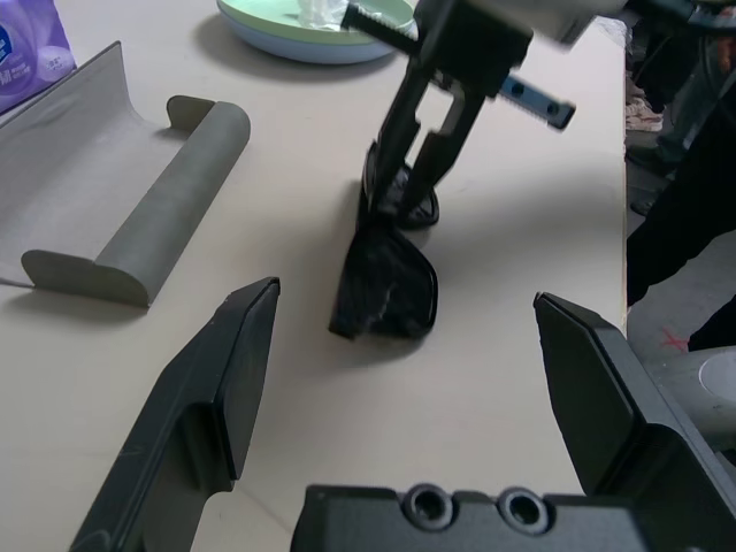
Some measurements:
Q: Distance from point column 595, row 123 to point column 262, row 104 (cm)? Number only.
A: 29.9
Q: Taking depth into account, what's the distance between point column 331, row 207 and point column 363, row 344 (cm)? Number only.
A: 10.3
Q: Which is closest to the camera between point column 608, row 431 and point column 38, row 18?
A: point column 608, row 431
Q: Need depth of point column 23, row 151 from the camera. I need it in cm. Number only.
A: 22.3
